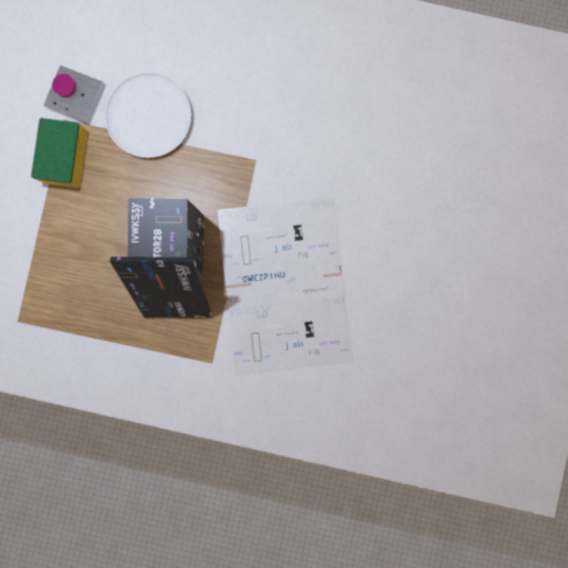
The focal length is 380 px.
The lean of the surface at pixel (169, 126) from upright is 90°.
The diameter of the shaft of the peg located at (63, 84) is 40mm.
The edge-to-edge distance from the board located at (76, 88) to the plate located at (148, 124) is 21mm.
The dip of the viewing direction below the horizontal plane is 89°.
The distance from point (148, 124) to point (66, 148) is 145mm.
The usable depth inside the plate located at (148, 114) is 9mm.
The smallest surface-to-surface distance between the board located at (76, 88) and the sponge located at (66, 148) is 10mm.
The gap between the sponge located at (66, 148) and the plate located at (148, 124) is 38mm.
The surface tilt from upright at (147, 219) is 90°.
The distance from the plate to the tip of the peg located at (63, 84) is 8mm.
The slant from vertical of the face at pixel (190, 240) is 2°.
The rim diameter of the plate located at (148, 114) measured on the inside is 150mm.
